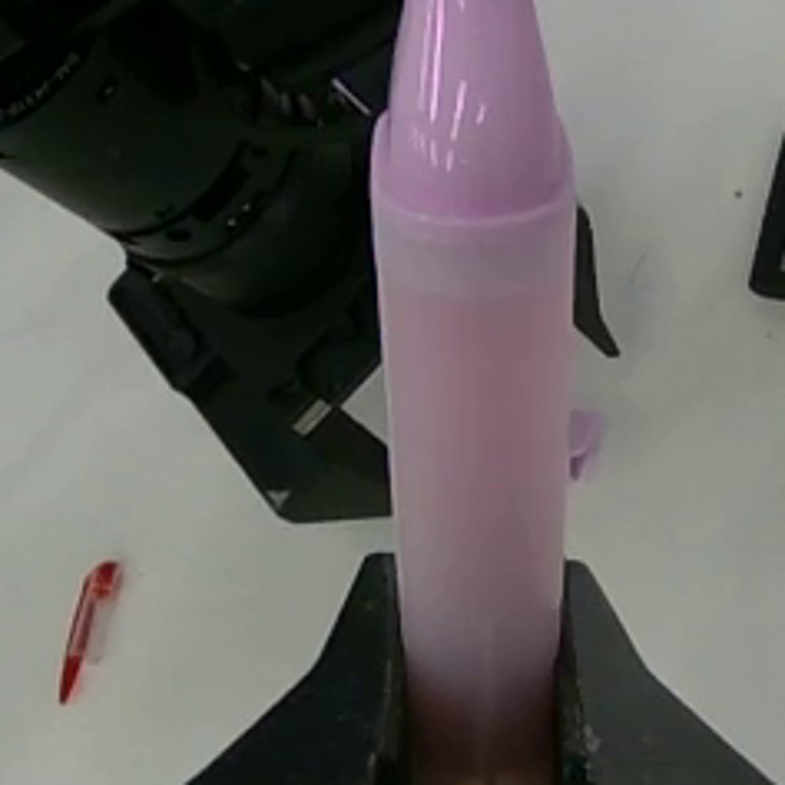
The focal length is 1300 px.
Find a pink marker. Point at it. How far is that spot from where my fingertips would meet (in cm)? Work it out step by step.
Where the fingertips would meet: pixel (486, 595), depth ≈ 14.9 cm
Pink marker: pixel (468, 160), depth ≈ 8.3 cm
Ahead = object depth - fingertip depth = 8.3 - 14.9 = -6.6 cm
Right of the fingertips ≈ 0.0 cm
Down from the fingertips ≈ -3.7 cm
Distance = sqrt(ahead^2 + right^2 + down^2) = sqrt((-6.6)^2 + 0.0^2 + (-3.7)^2) = 7.6 cm
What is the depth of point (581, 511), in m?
0.42
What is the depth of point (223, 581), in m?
0.45
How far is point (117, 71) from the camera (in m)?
0.26
